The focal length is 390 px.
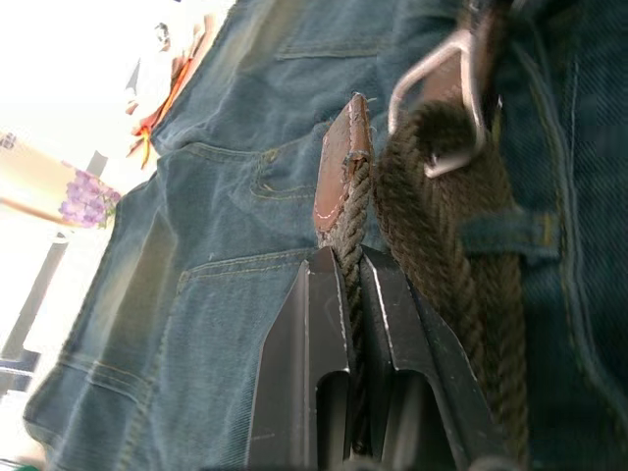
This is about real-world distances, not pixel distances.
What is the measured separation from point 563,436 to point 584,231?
2.11 inches

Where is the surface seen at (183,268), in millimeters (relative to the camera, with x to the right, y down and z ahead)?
(-90, 24, 272)

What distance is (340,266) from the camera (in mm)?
83

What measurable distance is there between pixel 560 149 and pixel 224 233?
192 mm

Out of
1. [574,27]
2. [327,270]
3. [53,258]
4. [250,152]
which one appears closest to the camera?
[327,270]

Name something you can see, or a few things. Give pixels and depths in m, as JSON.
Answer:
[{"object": "silver metal frame buckle", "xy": [442, 103], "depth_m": 0.111}, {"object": "dark brown braided belt", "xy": [432, 215], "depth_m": 0.098}]

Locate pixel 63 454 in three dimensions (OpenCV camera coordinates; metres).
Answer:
(-0.173, 0.155, 0.267)

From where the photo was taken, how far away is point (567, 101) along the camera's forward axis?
118mm

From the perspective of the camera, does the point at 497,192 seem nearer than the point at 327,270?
No

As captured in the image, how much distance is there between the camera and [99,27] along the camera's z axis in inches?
31.30

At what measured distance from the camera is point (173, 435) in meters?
0.21

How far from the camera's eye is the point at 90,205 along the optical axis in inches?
17.17

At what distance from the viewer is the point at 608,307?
0.310 ft

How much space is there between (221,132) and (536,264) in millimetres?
256

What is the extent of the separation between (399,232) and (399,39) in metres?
0.13

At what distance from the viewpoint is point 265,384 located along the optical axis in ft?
0.20

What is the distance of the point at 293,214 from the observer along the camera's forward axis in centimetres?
20.2

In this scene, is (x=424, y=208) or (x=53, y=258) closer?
(x=424, y=208)
